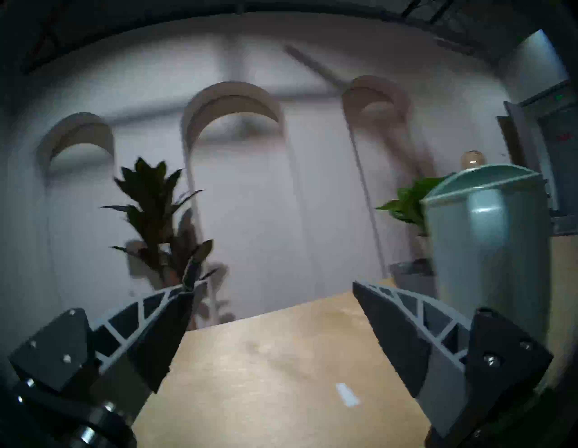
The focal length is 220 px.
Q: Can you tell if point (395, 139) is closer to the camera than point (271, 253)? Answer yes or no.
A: No.
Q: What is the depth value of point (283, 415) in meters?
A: 0.22 m.
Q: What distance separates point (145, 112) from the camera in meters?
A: 1.46 m.
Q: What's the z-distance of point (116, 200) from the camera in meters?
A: 1.51 m.
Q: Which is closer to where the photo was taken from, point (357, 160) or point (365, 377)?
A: Point (365, 377).
